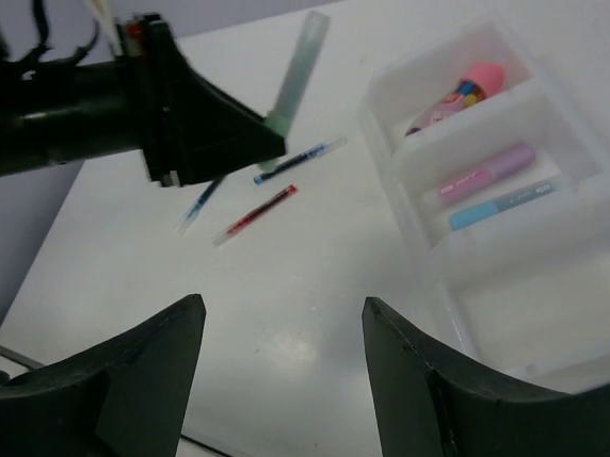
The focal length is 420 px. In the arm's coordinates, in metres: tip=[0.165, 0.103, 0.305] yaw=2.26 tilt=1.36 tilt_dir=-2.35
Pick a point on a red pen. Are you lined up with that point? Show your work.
Red pen: at (255, 213)
Going straight down, the gripper lands at: (439, 402)
Gap right in the image ~ -0.209 m
Gap up in the image ~ 0.259 m
Image right, in the arm's axes = (cos(yaw), sin(yaw)) = (cos(2.26), sin(2.26)) = (-0.636, 0.772)
Image up, in the arm's axes = (-sin(yaw), cos(yaw)) = (-0.772, -0.636)
Move = gap right * image right + gap up * image up = -0.209 * (-0.636, 0.772) + 0.259 * (-0.772, -0.636) = (-0.067, -0.326) m
Target = tip + move = (0.165, 0.103) + (-0.067, -0.326) = (0.098, -0.223) m
Distance to move = sqrt((-0.067)**2 + (-0.326)**2) = 0.333 m
Lined up (within 0.02 m)? 0.333 >= 0.02, so no
